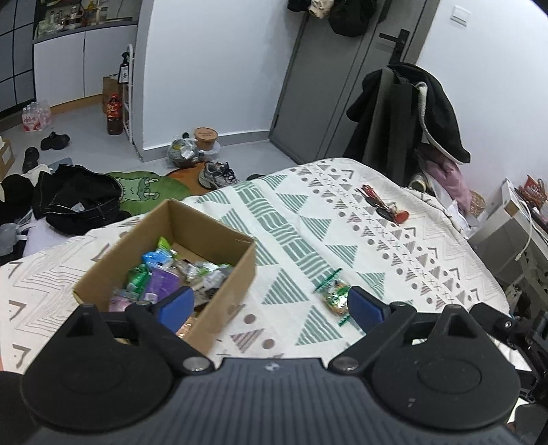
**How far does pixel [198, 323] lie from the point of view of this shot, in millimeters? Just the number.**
232

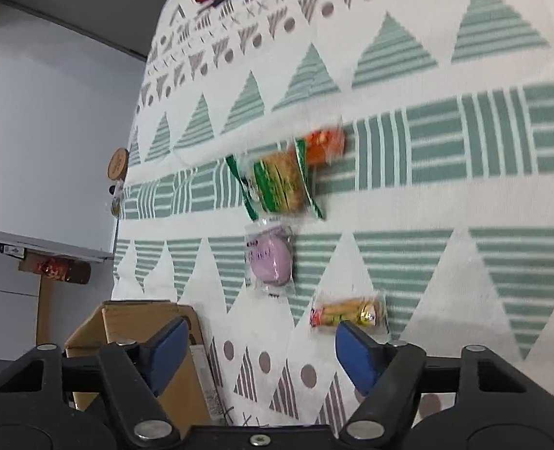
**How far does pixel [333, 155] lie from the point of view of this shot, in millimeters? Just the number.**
251

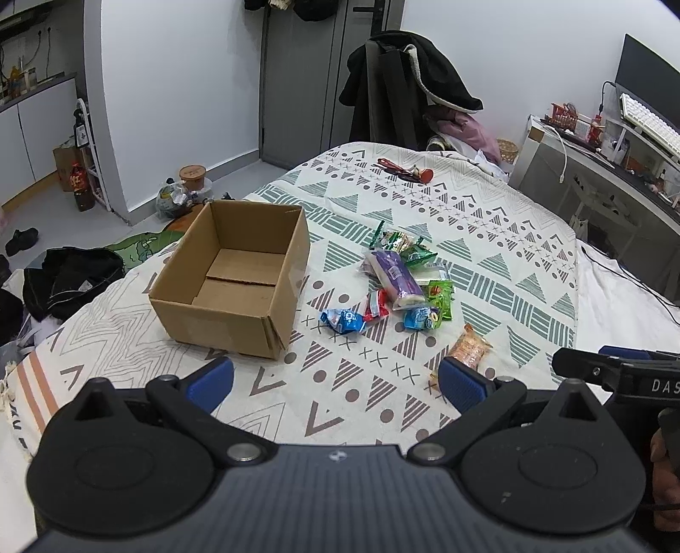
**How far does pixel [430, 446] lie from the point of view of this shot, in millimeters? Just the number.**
62

